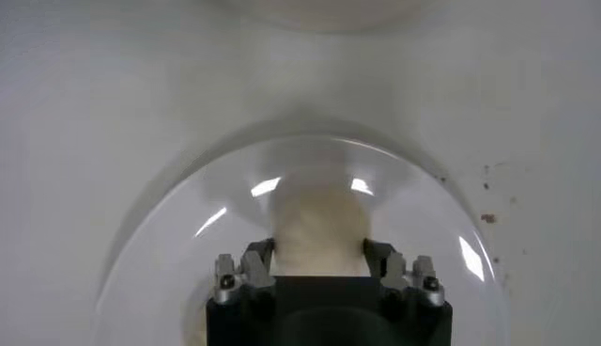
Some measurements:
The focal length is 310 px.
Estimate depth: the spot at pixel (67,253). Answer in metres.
0.234m
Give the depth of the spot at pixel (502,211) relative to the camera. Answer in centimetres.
28.6cm
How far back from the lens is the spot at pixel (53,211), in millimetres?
234mm
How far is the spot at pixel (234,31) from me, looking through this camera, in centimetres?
25.9cm
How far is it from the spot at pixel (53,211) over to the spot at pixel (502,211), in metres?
0.378m
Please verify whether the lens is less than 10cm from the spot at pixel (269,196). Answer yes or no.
no
